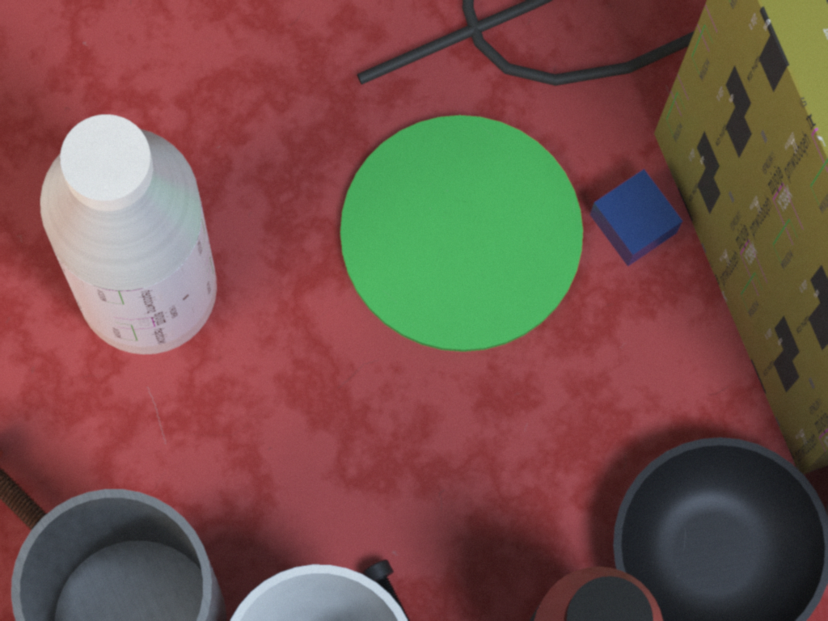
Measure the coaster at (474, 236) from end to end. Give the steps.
Real span ≈ 9.8 cm
Edge pixels: (345, 204), (578, 262)
Apparent span = √((578 - 345)² + (262 - 204)²) = 240 px
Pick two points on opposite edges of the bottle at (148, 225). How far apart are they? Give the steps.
Real span ≈ 5.6 cm
Edge pixels: (59, 263), (201, 203)
Apparent span = √((201 - 59)² + (263 - 203)²) = 154 px
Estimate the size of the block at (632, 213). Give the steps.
Real span ≈ 2.9 cm
Edge pixels: (614, 188), (656, 246)
Apparent span = √((656 - 614)² + (246 - 188)²) = 72 px
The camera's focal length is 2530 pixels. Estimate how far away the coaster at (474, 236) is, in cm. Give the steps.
Depth = focal length · real span / apparent span = 2530 · 9.8 / 240 = 103.3 cm
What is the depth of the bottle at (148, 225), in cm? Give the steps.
Depth = focal length · real span / apparent span = 2530 · 5.6 / 154 = 92.0 cm
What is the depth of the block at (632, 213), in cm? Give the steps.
Depth = focal length · real span / apparent span = 2530 · 2.9 / 72 = 101.9 cm
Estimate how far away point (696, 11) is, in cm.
105.5
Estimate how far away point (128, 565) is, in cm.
99.2
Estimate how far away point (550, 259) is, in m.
1.025
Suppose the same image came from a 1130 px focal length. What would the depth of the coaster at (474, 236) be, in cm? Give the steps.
Depth = focal length · real span / apparent span = 1130 · 9.8 / 240 = 46.1 cm
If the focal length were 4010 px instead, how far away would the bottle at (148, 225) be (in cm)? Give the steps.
Depth = focal length · real span / apparent span = 4010 · 5.6 / 154 = 145.8 cm
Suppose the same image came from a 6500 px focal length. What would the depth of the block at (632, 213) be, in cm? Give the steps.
Depth = focal length · real span / apparent span = 6500 · 2.9 / 72 = 261.8 cm
